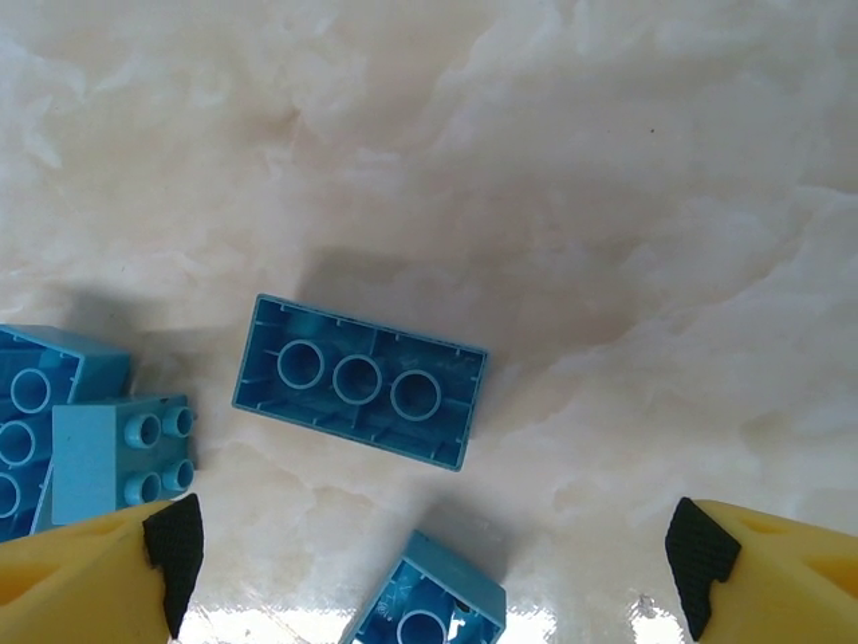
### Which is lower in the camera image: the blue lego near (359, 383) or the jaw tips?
The jaw tips

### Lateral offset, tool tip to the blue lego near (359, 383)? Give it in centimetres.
Left 1.9 cm

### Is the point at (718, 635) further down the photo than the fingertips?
Yes

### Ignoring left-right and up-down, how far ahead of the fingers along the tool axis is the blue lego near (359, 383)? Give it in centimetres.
5.4 cm

